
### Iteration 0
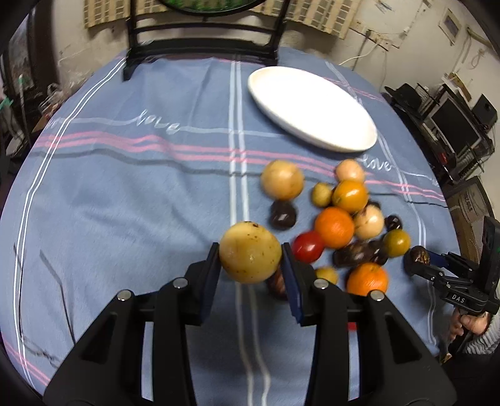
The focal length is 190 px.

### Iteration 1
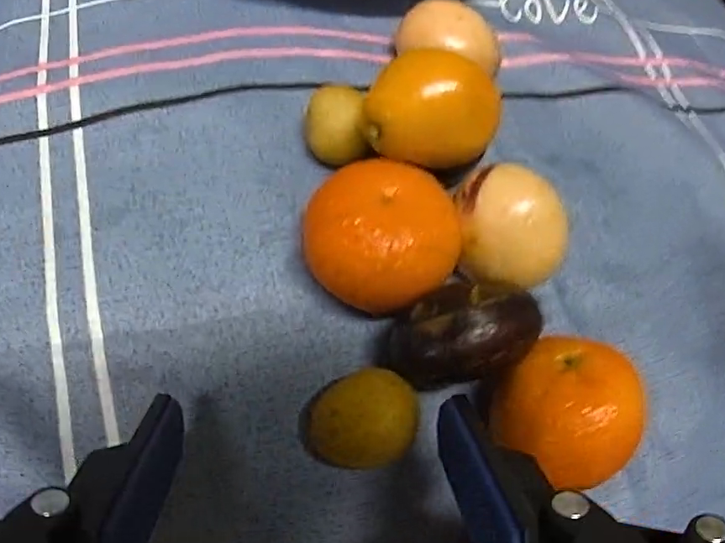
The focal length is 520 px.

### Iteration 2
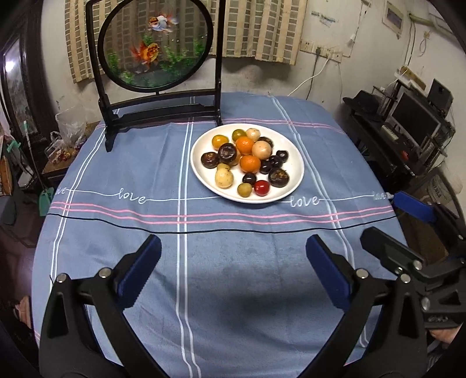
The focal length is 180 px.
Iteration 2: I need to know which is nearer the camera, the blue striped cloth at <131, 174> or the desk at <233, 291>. The desk
